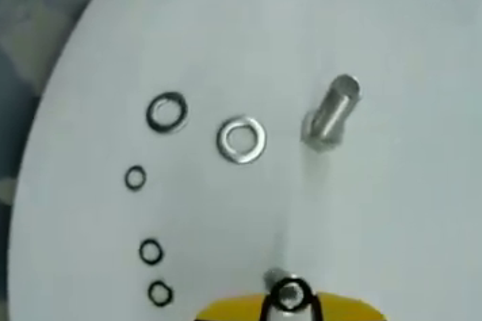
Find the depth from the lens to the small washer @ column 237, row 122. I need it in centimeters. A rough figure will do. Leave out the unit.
21
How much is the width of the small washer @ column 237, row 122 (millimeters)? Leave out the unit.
35
